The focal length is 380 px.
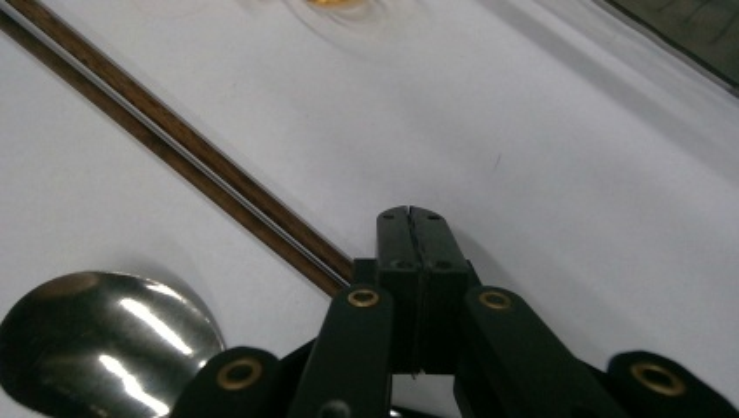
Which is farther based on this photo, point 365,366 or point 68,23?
point 68,23

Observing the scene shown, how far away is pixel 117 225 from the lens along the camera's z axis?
4.61 inches

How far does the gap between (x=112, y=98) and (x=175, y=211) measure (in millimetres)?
51

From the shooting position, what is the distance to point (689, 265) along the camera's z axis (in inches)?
4.27

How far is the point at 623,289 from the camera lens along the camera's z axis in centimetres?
10.7

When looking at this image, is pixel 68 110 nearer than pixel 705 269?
No

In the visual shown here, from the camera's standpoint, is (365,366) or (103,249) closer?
(365,366)

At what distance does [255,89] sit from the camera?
131 mm

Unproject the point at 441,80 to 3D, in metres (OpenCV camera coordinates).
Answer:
(0.025, -0.044, 0.130)

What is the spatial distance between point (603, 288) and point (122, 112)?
6.42 inches

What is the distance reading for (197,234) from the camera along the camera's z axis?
116mm

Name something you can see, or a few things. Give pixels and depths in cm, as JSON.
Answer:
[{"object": "brown chopsticks", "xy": [201, 162], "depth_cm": 12.3}, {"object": "metal spoon", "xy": [96, 340], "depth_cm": 10.6}]

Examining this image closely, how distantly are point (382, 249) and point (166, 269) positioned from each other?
0.072 metres

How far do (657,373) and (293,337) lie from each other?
8.2 cm

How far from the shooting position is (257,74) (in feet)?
0.435

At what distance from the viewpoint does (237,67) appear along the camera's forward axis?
5.27 inches

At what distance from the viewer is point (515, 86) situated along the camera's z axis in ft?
0.423

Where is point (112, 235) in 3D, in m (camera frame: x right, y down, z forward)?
(-0.079, 0.008, 0.116)
